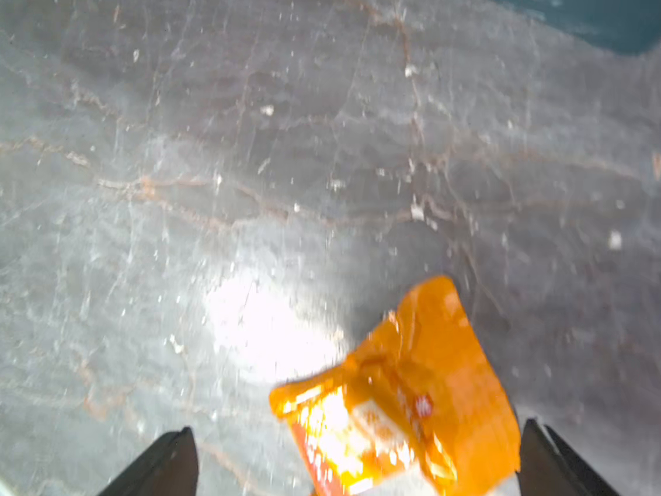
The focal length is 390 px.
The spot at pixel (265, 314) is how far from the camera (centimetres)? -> 16.4 cm.
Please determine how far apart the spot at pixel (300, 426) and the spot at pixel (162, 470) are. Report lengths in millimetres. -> 77 mm.
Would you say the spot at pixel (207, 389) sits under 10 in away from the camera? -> Yes.
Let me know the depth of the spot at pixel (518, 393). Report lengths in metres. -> 0.134 m.
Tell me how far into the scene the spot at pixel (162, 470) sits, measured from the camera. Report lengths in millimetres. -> 85 mm.
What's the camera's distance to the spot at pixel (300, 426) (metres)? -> 0.155 m.
